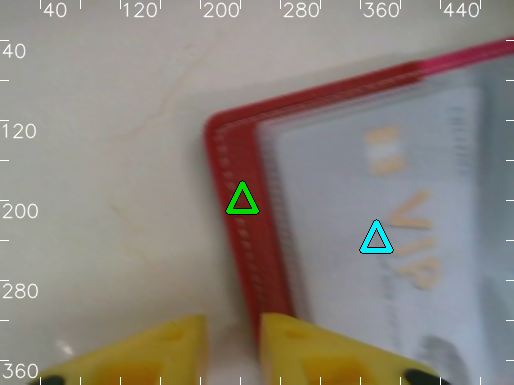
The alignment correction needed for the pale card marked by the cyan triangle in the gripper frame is 38 millimetres to the right and 14 millimetres up.
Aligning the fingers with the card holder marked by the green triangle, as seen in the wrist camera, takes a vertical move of 26 millimetres up.
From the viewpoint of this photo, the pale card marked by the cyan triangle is 105 millimetres away.
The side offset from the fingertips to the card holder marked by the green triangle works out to 2 millimetres to the right.
